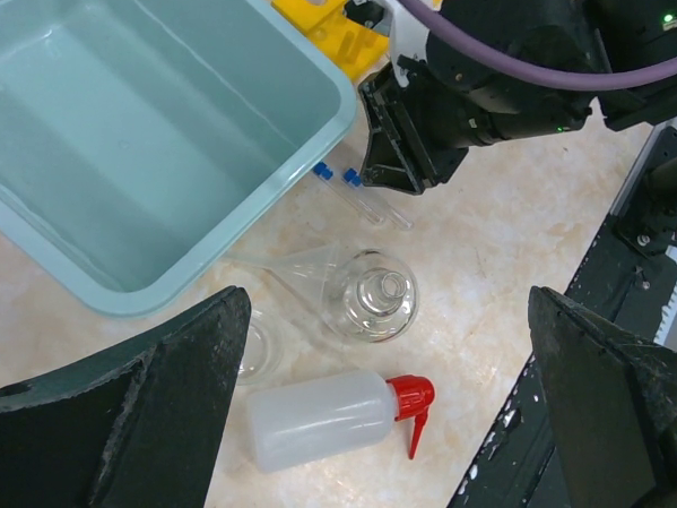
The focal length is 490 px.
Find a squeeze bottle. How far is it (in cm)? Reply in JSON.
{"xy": [320, 418], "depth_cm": 35.8}
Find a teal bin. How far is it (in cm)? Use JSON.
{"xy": [123, 106], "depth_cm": 42.4}
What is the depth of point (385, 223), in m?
0.478
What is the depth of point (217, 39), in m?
0.380
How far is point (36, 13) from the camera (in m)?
0.404
